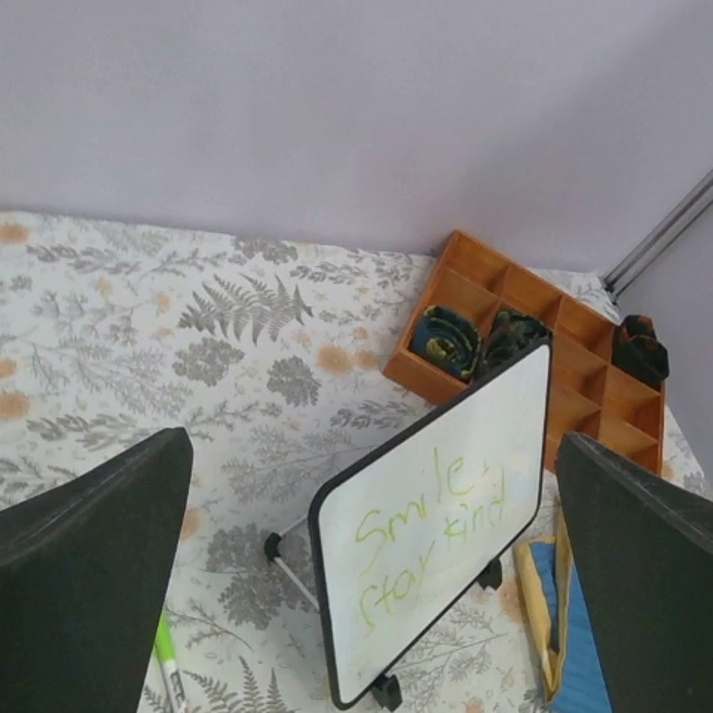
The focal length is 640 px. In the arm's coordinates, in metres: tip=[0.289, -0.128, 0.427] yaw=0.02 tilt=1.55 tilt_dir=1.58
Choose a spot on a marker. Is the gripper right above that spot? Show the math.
Marker: pixel (171, 676)
Spot straight below the gripper: below the image
Gap right in the image ~ 0.002 m
Gap up in the image ~ 0.035 m
Image right, in the arm's axes = (cos(yaw), sin(yaw)) = (cos(0.02), sin(0.02)) = (1.000, 0.020)
Image up, in the arm's axes = (-sin(yaw), cos(yaw)) = (-0.020, 1.000)
Move = gap right * image right + gap up * image up = 0.002 * (1.000, 0.020) + 0.035 * (-0.020, 1.000) = (0.001, 0.035) m
New position = tip + move = (0.289, -0.128) + (0.001, 0.035) = (0.290, -0.093) m
Distance to move = sqrt(0.001**2 + 0.035**2) = 0.035 m
Lined up (within 0.02 m)? 0.035 >= 0.02, so no
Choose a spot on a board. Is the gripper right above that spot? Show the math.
Board: pixel (424, 511)
Spot straight below the gripper: below the image
Gap right in the image ~ 0.152 m
Gap up in the image ~ 0.139 m
Image right, in the arm's axes = (cos(yaw), sin(yaw)) = (cos(0.02), sin(0.02)) = (1.000, 0.020)
Image up, in the arm's axes = (-sin(yaw), cos(yaw)) = (-0.020, 1.000)
Move = gap right * image right + gap up * image up = 0.152 * (1.000, 0.020) + 0.139 * (-0.020, 1.000) = (0.149, 0.142) m
New position = tip + move = (0.289, -0.128) + (0.149, 0.142) = (0.438, 0.014) m
Distance to move = sqrt(0.149**2 + 0.142**2) = 0.206 m
Lined up (within 0.02 m)? 0.206 >= 0.02, so no
